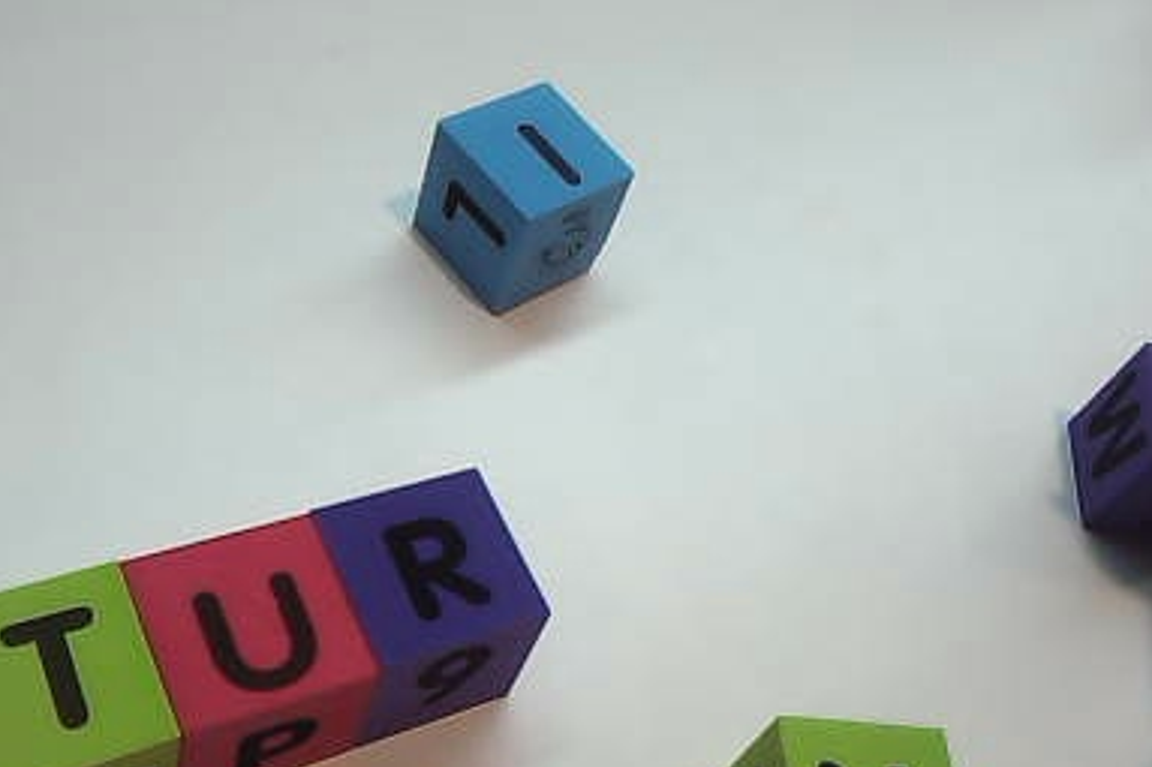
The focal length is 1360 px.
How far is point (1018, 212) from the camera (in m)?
0.602
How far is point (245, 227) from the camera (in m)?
0.486
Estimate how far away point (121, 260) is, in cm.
46.4
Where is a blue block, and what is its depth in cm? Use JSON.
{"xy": [524, 187], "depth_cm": 46.1}
